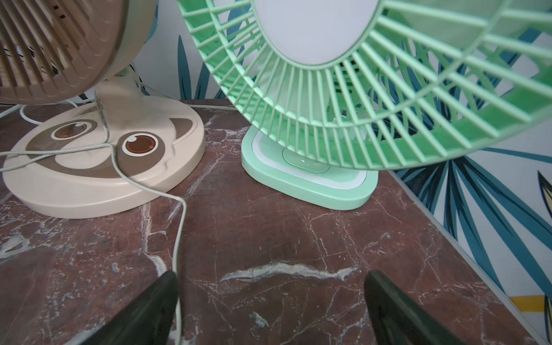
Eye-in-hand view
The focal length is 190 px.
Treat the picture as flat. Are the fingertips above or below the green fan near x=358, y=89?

The fingertips appear below the green fan near x=358, y=89 in the picture.

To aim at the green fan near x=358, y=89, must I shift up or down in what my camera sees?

In the picture, up.

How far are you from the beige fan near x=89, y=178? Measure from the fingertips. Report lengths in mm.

Something like 223 mm.

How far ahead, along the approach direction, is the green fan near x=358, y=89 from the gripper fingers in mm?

About 44 mm.

